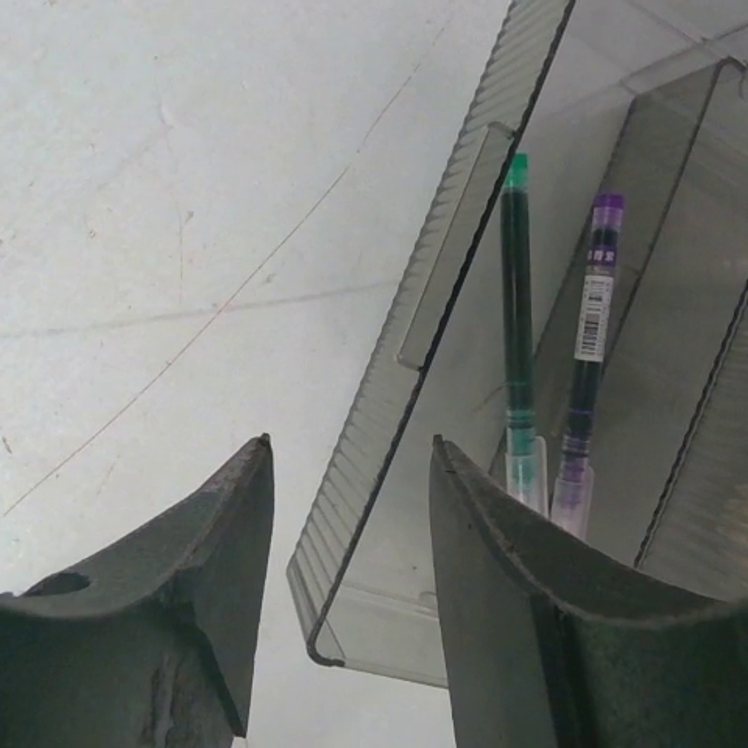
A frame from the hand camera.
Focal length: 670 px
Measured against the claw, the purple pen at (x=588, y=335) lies right.
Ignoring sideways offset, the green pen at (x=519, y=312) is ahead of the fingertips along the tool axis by 0.08m.
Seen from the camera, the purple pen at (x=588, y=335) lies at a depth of 0.24m.
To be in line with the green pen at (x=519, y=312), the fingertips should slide 0.06m right.
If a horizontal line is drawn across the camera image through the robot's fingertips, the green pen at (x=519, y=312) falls above it.
